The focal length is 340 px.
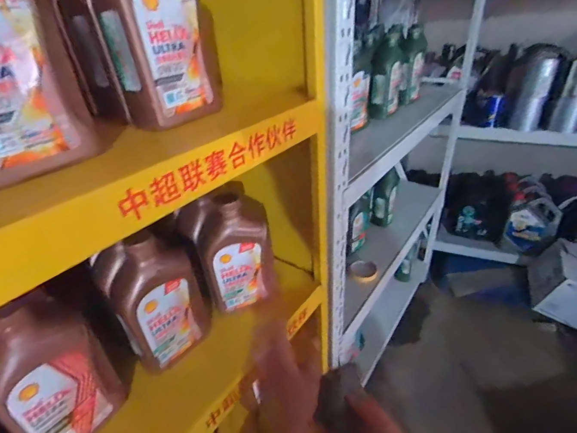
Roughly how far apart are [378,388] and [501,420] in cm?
47.9

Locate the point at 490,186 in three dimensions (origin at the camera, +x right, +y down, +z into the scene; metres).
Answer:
(1.115, -0.165, 1.866)

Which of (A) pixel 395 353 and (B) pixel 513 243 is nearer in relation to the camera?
(A) pixel 395 353

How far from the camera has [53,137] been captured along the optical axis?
0.983 ft

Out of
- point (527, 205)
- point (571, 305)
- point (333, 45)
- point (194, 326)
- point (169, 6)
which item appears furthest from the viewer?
point (527, 205)

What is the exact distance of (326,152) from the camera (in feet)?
1.788

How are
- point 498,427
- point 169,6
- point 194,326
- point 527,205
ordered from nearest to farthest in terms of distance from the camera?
point 169,6
point 194,326
point 498,427
point 527,205

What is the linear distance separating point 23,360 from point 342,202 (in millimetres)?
503

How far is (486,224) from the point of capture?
1846 mm

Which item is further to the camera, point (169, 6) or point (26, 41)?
point (169, 6)

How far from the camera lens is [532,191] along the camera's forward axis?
1.801 meters

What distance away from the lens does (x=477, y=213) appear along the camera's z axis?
6.081 ft

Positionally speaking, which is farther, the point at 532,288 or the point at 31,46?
the point at 532,288

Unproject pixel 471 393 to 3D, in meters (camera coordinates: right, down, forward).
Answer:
(0.751, 0.727, 1.391)

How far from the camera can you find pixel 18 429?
0.374m

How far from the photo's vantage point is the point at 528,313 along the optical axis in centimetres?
161.1

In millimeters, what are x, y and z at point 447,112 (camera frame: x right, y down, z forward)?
(690, -449, 1471)

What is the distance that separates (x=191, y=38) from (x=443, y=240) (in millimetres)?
1732

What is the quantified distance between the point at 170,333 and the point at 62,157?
1.000 ft

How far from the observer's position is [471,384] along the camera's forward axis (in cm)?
141.1

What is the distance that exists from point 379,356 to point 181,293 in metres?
1.143

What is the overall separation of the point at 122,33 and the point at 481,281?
1.908 meters

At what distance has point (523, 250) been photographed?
1.749 meters
